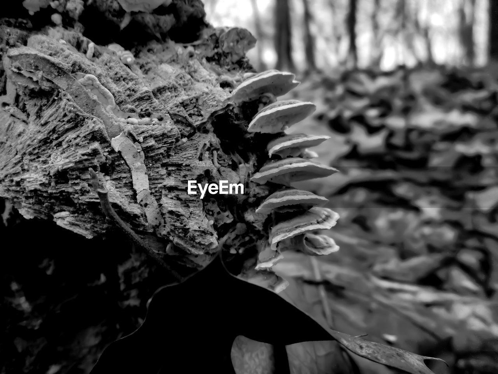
What gripper opening do I need for the shelf mushroom cluster? I need it in millimetres. Answer: The real width of the shelf mushroom cluster is roughly 34 mm.
How much does the twig at (124, 224) measure along its longest side? I need it in millimetres. Answer: The estimate for the length of the twig at (124, 224) is 49 mm.
Say the depth of the twig at (124, 224). I need it in millimetres. Answer: From the lens, the twig at (124, 224) is about 107 mm away.
How long is the white mushroom cap at (291, 171)? I need it in millimetres. Answer: Tip to tip, the white mushroom cap at (291, 171) measures about 33 mm.
So how far away from us is the shelf mushroom cluster in this picture? I need it in millimetres. Answer: The camera sees the shelf mushroom cluster at a depth of 116 mm.
